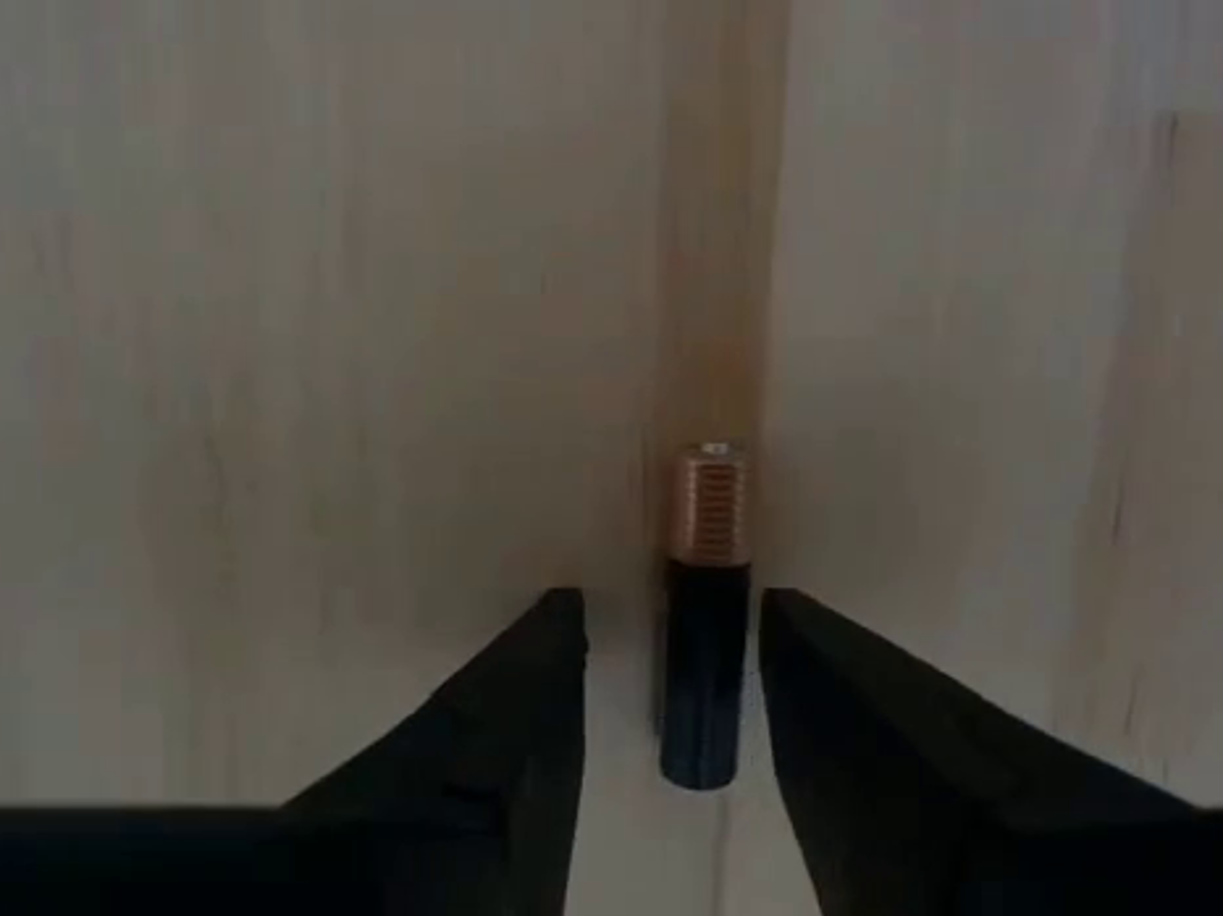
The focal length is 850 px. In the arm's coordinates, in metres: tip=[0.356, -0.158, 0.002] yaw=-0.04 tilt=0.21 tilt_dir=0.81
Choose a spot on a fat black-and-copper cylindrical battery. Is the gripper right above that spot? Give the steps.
Fat black-and-copper cylindrical battery: at (707, 568)
Where the gripper would land: (666, 628)
Offset right in the image ≈ 0.004 m
Offset up in the image ≈ 0.009 m
Image right, in the arm's axes = (cos(yaw), sin(yaw)) = (cos(-0.04), sin(-0.04)) = (0.999, -0.040)
Image up, in the arm's axes = (-sin(yaw), cos(yaw)) = (0.040, 0.999)
Move = offset right · image right + offset up · image up = 0.004 · (0.999, -0.040) + 0.009 · (0.040, 0.999) = (0.004, 0.009) m
Target = tip + move = (0.356, -0.158) + (0.004, 0.009) = (0.360, -0.149) m
Distance to move = √(0.004² + 0.009²) = 0.010 m
Lined up (within 0.02 m)? 0.010 < 0.02, so yes
